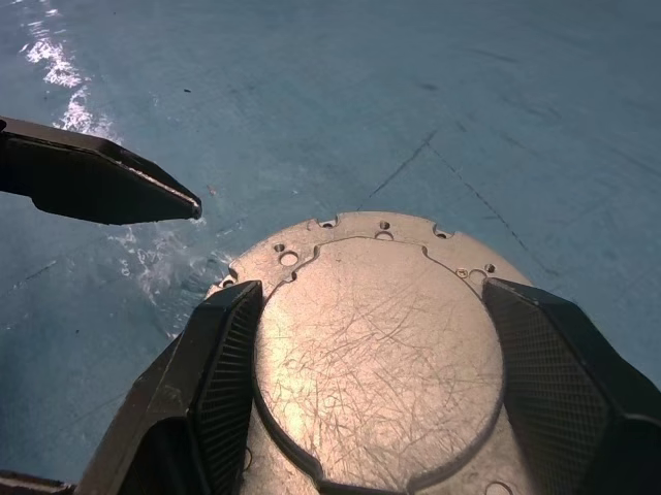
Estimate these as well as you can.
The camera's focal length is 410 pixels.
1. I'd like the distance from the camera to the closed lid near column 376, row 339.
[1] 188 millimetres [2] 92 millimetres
[2] 92 millimetres
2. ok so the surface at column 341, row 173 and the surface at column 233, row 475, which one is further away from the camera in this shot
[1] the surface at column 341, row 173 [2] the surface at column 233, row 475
[1] the surface at column 341, row 173
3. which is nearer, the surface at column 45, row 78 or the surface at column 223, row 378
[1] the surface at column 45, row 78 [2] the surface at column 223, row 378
[2] the surface at column 223, row 378
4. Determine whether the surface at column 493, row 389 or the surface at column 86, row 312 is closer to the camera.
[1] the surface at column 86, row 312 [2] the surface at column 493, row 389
[2] the surface at column 493, row 389
